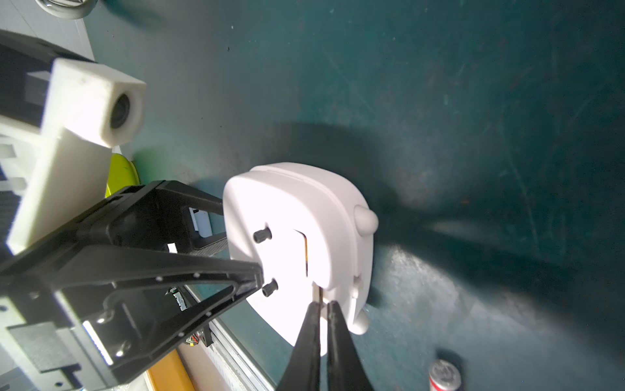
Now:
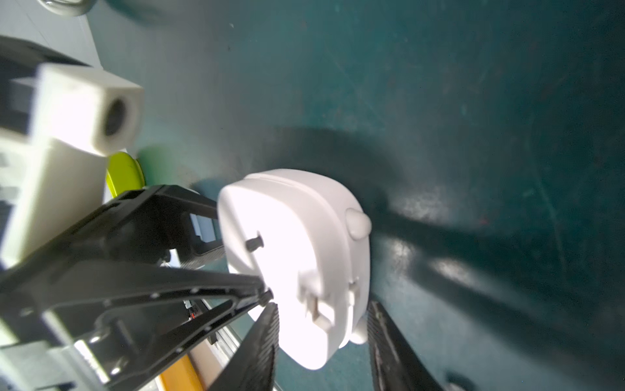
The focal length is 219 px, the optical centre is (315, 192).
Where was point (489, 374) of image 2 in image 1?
[475, 347]
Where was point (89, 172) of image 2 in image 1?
[95, 163]
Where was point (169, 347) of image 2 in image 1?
[170, 332]
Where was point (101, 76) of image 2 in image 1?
[109, 72]
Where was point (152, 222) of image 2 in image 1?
[153, 216]
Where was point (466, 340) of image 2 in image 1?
[453, 316]
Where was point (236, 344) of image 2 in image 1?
[234, 345]
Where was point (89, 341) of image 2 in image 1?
[95, 322]
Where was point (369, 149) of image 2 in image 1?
[362, 140]
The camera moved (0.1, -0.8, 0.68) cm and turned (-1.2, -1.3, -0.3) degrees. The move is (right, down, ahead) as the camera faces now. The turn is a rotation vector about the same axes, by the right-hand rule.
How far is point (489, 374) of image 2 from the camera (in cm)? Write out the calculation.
In image 1: (475, 347)
Lens distortion: small, but non-square pixels can throw off triangulation
Estimated depth ≈ 9.2 cm
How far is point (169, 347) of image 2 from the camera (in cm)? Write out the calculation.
In image 1: (170, 332)
Lens distortion: small, but non-square pixels can throw off triangulation
Estimated depth ≈ 11.6 cm
